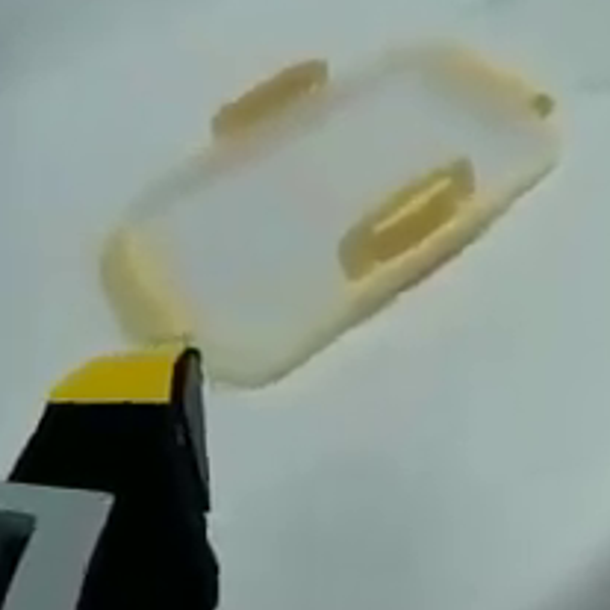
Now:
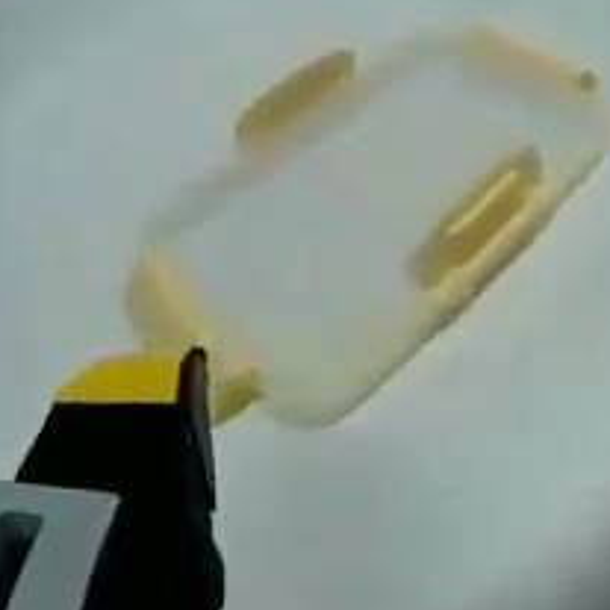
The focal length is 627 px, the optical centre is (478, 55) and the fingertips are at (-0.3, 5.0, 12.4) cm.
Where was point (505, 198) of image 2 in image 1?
[435, 204]
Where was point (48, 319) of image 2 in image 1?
[37, 280]
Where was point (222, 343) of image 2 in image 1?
[177, 311]
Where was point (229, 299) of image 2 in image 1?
[193, 276]
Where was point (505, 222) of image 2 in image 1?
[436, 226]
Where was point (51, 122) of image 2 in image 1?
[60, 110]
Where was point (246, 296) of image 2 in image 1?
[207, 273]
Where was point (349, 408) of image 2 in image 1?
[277, 375]
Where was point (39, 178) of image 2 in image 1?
[44, 159]
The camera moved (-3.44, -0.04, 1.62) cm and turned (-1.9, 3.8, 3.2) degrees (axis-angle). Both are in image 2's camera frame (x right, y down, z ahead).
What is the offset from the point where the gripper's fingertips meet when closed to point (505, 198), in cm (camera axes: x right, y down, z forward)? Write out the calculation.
Match in image 1: (435, 204)
Lens distortion: small
Without the rotation = (435, 204) rotated by (1.9, -3.8, -3.2) degrees = (401, 186)
Shift in x = 401 - 505 = -104 px
Pixels from centre = 401 - 478 = -77 px
Depth = (focal length · move right - pixels from centre · move ahead) / shift = (627 · (-3.44) - (-77) · 1.62) / (-104) = (-2156.88 - (-124.74)) / (-104) = -2032.14 / (-104) = 19.5 cm
Right of the camera = (x - centre x) · depth / focal length = (505 - 478) · 19.5 / 627 = 0.8 cm
Down from the camera = (y - centre y) · depth / focal length = (198 - 55) · 19.5 / 627 = 4.4 cm
From the fingertips = (right, down, depth) - fingertips = (0.8, 4.4, 19.5) - (-0.3, 5.0, 12.4) = (1.1, -0.6, 7.1) cm
Would the fingertips close on that exact spot? no
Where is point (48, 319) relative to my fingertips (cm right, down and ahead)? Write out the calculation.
Match in image 1: (37, 280)
Lens distortion: too large to triangulate
Depth by eye ≈ 17.5 cm
Right of the camera ≈ -15.8 cm
Down from the camera ≈ 9.7 cm
From the fingertips = (right, down, depth) - fingertips = (-15.8, 9.7, 17.5) - (-0.3, 5.0, 12.4) = (-15.5, 4.7, 5.1) cm
Would the fingertips close on that exact spot? no
